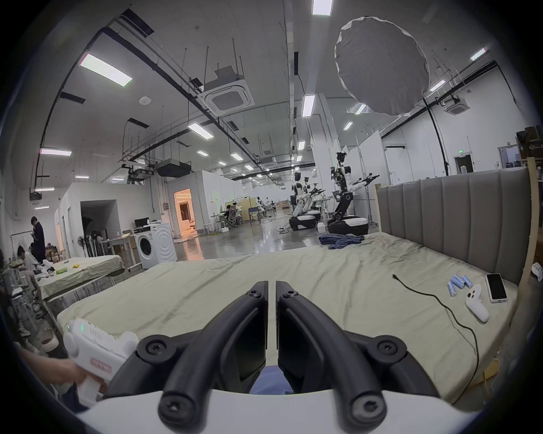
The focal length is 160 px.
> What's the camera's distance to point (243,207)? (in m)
Looks like 7.71 meters.
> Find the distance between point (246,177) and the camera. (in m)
Looks like 8.09 meters.
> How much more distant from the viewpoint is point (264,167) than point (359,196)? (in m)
Around 4.74 meters, I think.
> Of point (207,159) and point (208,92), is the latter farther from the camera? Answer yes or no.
No.
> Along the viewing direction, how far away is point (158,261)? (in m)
Close to 2.45 meters.
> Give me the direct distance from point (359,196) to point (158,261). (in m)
Somewhere around 4.82 meters.
